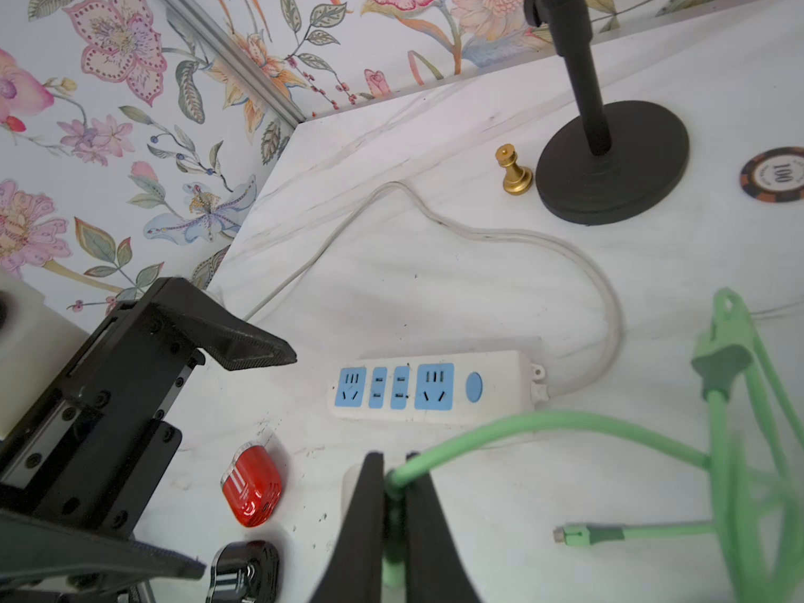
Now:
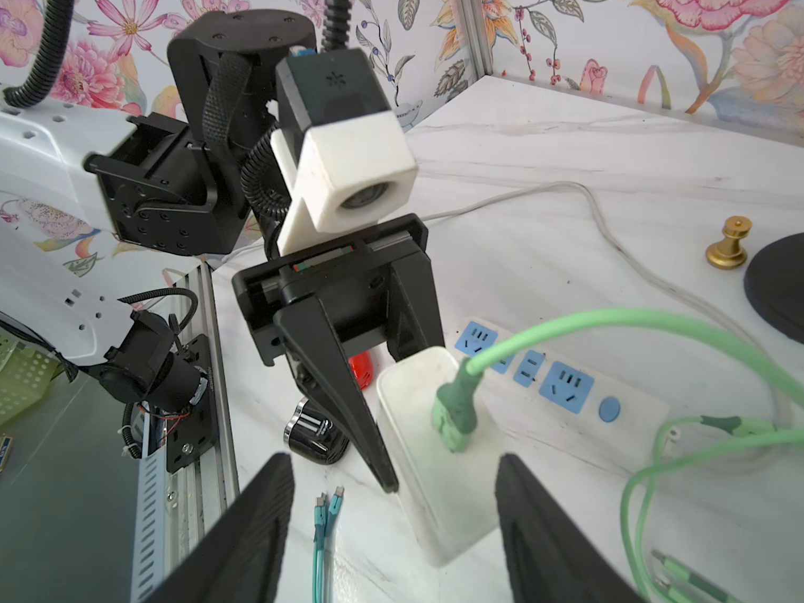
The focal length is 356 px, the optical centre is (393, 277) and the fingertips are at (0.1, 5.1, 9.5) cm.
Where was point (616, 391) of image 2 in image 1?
[473, 365]
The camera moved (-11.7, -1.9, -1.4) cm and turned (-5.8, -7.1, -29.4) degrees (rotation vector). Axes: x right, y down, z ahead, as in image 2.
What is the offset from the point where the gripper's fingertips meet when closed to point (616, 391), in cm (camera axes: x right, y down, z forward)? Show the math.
Same point in image 1: (473, 365)
Lens distortion: small
With the camera's turn undone = (473, 365) rotated by (5.8, 7.1, 29.4) degrees = (471, 370)
Shift in x = 471 - 616 = -145 px
Pixels from centre = 471 - 393 = 78 px
Depth = (focal length * move right - pixels from centre * move ahead) / shift = (356 * (-11.7) - 78 * (-1.4)) / (-145) = (-4165.2 - (-109.2)) / (-145) = -4056 / (-145) = 28.0 cm
Right of the camera ~ 17.6 cm
Down from the camera ~ 8.4 cm
Offset = (right, down, depth) - fingertips = (17.6, 8.4, 28.0) - (0.1, 5.1, 9.5) = (17.5, 3.3, 18.5) cm
Would the fingertips close on that exact spot? no
